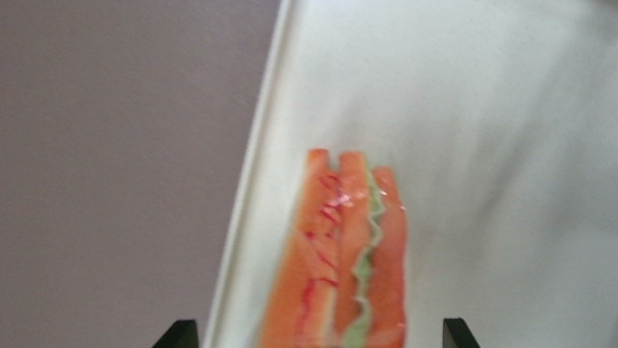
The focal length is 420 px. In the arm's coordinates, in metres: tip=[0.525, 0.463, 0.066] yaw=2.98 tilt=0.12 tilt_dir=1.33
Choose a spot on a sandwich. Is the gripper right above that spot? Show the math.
Sandwich: at (340, 277)
Where the gripper would land: (324, 323)
Offset right in the picture ≈ 0.007 m
Offset up in the picture ≈ 0.019 m
Picture right, in the arm's axes = (cos(yaw), sin(yaw)) = (cos(2.98), sin(2.98)) = (-0.987, 0.161)
Picture up, in the arm's axes = (-sin(yaw), cos(yaw)) = (-0.161, -0.987)
Move = offset right × picture right + offset up × picture up = 0.007 × (-0.987, 0.161) + 0.019 × (-0.161, -0.987) = (-0.010, -0.018) m
Target = tip + move = (0.525, 0.463) + (-0.010, -0.018) = (0.515, 0.445) m
Length of the move = √((-0.010)² + (-0.018)²) = 0.021 m
Lined up (within 0.02 m)? 0.021 ≥ 0.02, so no
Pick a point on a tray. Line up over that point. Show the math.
Tray: at (519, 136)
Where the gripper would land: (324, 323)
Offset right in the picture ≈ 0.096 m
Offset up in the picture ≈ 0.056 m
Picture right, in the arm's axes = (cos(yaw), sin(yaw)) = (cos(2.98), sin(2.98)) = (-0.987, 0.161)
Picture up, in the arm's axes = (-sin(yaw), cos(yaw)) = (-0.161, -0.987)
Move = offset right × picture right + offset up × picture up = 0.096 × (-0.987, 0.161) + 0.056 × (-0.161, -0.987) = (-0.104, -0.040) m
Target = tip + move = (0.525, 0.463) + (-0.104, -0.040) = (0.421, 0.423) m
Length of the move = √((-0.104)² + (-0.040)²) = 0.111 m
Lined up to begin with (within 0.02 m)? 0.111 ≥ 0.02, so no
